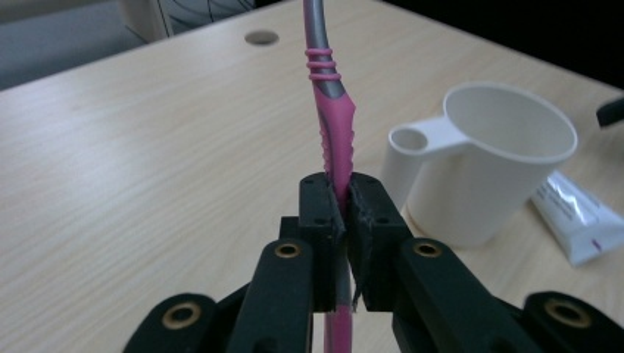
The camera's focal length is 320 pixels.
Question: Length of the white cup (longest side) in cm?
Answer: 11.6 cm

